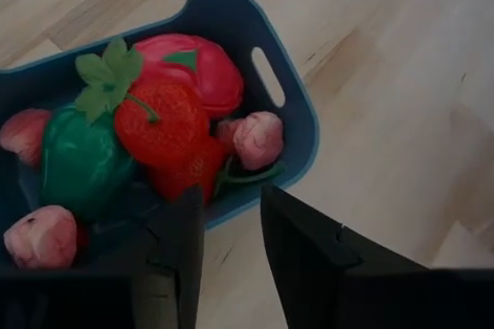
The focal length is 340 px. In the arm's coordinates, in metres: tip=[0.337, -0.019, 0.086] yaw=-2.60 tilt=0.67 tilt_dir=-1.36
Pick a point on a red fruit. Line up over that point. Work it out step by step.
Red fruit: pixel (204, 68)
Spot straight below the gripper: (180, 219)
Gap right in the image ≈ 0.001 m
Gap up in the image ≈ 0.069 m
Image right, in the arm's axes = (cos(yaw), sin(yaw)) = (cos(-2.60), sin(-2.60)) = (-0.857, -0.516)
Image up, in the arm's axes = (-sin(yaw), cos(yaw)) = (0.516, -0.857)
Move = gap right · image right + gap up · image up = 0.001 · (-0.857, -0.516) + 0.069 · (0.516, -0.857) = (0.035, -0.060) m
Target = tip + move = (0.337, -0.019) + (0.035, -0.060) = (0.372, -0.079) m
Length of the move = √(0.035² + (-0.060)²) = 0.069 m
Already lined up (within 0.02 m)? 0.069 ≥ 0.02, so no
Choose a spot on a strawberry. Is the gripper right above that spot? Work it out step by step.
Strawberry: pixel (159, 125)
Spot straight below the gripper: (180, 219)
Gap right in the image ≈ -0.021 m
Gap up in the image ≈ 0.035 m
Image right, in the arm's axes = (cos(yaw), sin(yaw)) = (cos(-2.60), sin(-2.60)) = (-0.857, -0.516)
Image up, in the arm's axes = (-sin(yaw), cos(yaw)) = (0.516, -0.857)
Move = gap right · image right + gap up · image up = -0.021 · (-0.857, -0.516) + 0.035 · (0.516, -0.857) = (0.036, -0.019) m
Target = tip + move = (0.337, -0.019) + (0.036, -0.019) = (0.373, -0.038) m
Length of the move = √(0.036² + (-0.019)²) = 0.041 m
Lined up (within 0.02 m)? 0.041 ≥ 0.02, so no
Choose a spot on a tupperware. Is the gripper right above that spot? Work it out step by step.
Tupperware: pixel (283, 109)
Spot straight below the gripper: (180, 219)
Gap right in the image ≈ 0.042 m
Gap up in the image ≈ 0.053 m
Image right, in the arm's axes = (cos(yaw), sin(yaw)) = (cos(-2.60), sin(-2.60)) = (-0.857, -0.516)
Image up, in the arm's axes = (-sin(yaw), cos(yaw)) = (0.516, -0.857)
Move = gap right · image right + gap up · image up = 0.042 · (-0.857, -0.516) + 0.053 · (0.516, -0.857) = (-0.009, -0.067) m
Target = tip + move = (0.337, -0.019) + (-0.009, -0.067) = (0.328, -0.086) m
Length of the move = √((-0.009)² + (-0.067)²) = 0.068 m
Lined up (within 0.02 m)? 0.068 ≥ 0.02, so no
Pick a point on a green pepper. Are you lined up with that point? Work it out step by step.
Green pepper: pixel (82, 162)
Spot straight below the gripper: (180, 219)
Gap right in the image ≈ -0.052 m
Gap up in the image ≈ 0.022 m
Image right, in the arm's axes = (cos(yaw), sin(yaw)) = (cos(-2.60), sin(-2.60)) = (-0.857, -0.516)
Image up, in the arm's axes = (-sin(yaw), cos(yaw)) = (0.516, -0.857)
Move = gap right · image right + gap up · image up = -0.052 · (-0.857, -0.516) + 0.022 · (0.516, -0.857) = (0.056, 0.008) m
Target = tip + move = (0.337, -0.019) + (0.056, 0.008) = (0.393, -0.011) m
Length of the move = √(0.056² + 0.008²) = 0.057 m
Lined up (within 0.02 m)? 0.057 ≥ 0.02, so no
